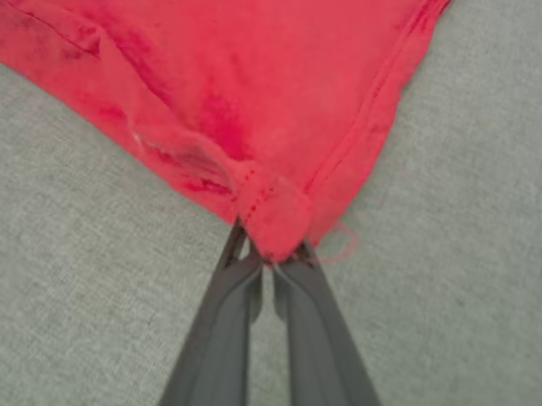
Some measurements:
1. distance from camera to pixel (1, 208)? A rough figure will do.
6 inches
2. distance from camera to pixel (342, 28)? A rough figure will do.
8 inches
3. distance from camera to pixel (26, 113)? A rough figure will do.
7 inches
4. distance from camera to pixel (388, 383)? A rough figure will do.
6 inches
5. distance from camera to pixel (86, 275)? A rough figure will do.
6 inches
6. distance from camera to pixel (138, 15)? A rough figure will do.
7 inches
